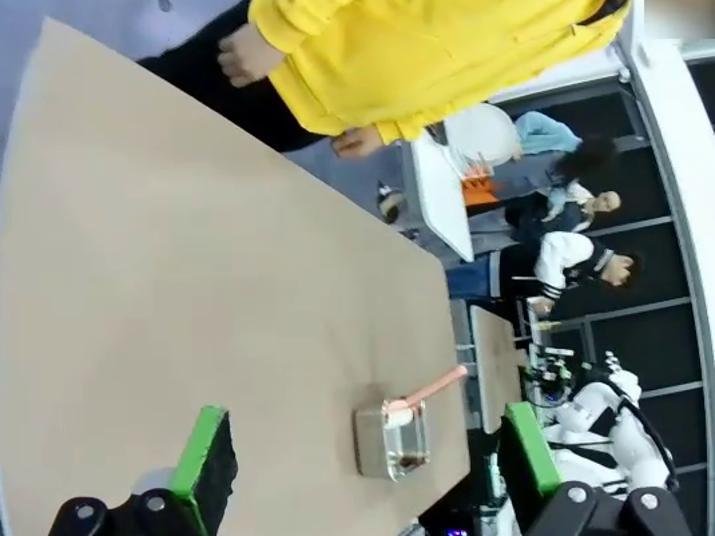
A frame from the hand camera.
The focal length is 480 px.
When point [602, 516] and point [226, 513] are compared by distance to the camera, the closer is point [602, 516].
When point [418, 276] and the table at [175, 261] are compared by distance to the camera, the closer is the table at [175, 261].
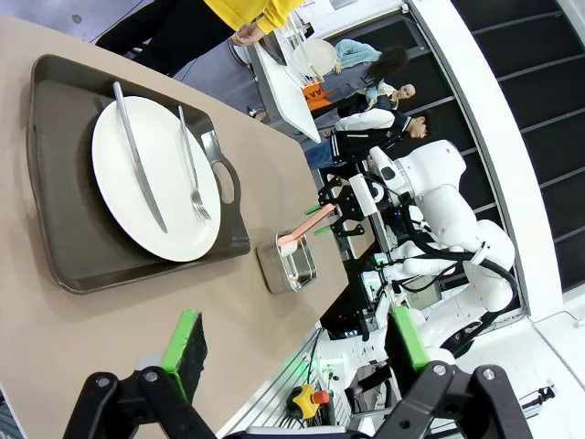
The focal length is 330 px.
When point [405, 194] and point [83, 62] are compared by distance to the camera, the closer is point [83, 62].
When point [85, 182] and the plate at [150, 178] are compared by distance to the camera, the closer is point [85, 182].
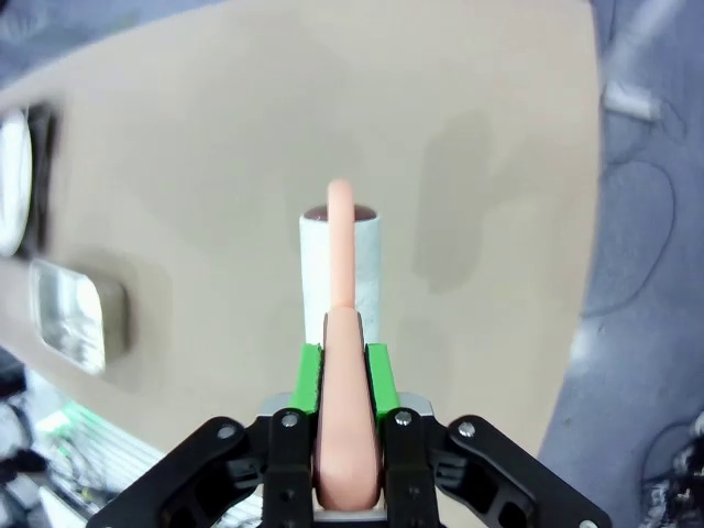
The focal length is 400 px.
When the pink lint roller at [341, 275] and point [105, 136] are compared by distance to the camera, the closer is the pink lint roller at [341, 275].
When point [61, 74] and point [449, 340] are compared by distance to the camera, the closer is point [449, 340].
